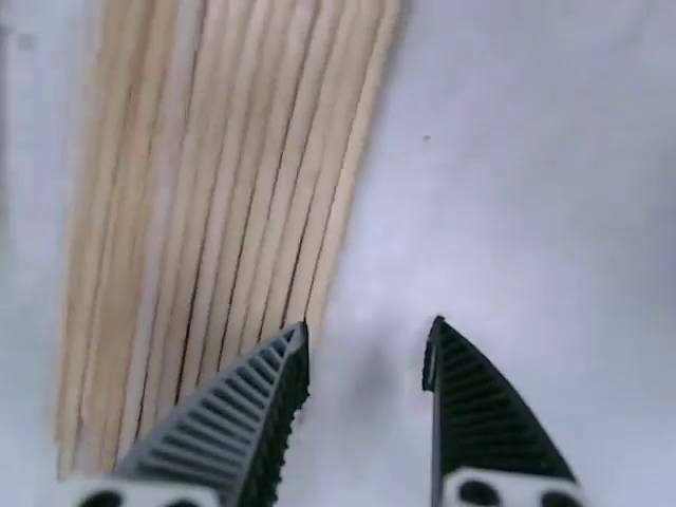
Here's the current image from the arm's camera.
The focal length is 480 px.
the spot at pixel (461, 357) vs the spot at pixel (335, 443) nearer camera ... the spot at pixel (461, 357)
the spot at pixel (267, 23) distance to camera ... 0.134 meters
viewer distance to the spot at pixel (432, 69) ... 0.134 meters
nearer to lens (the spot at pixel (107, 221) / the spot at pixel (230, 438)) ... the spot at pixel (230, 438)
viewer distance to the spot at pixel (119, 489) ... 0.075 meters
